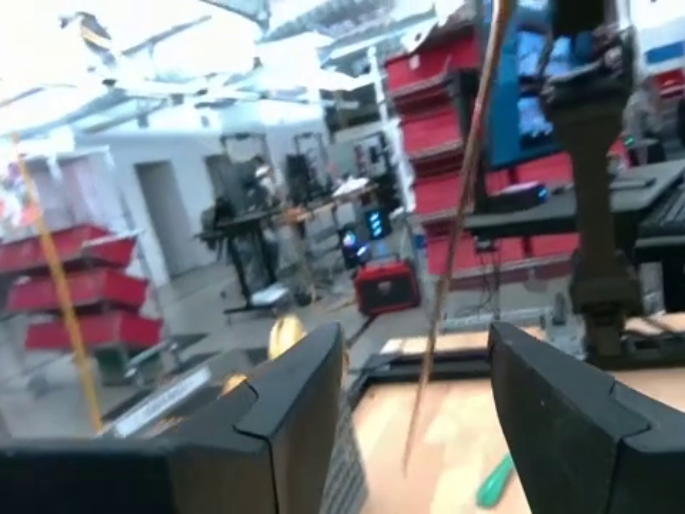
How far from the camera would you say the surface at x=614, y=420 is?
roughly 0.06 metres
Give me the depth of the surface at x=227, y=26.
roughly 4.54 metres
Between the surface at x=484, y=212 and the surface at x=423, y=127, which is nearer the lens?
the surface at x=484, y=212
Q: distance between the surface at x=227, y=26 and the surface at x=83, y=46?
roughly 1.31 metres
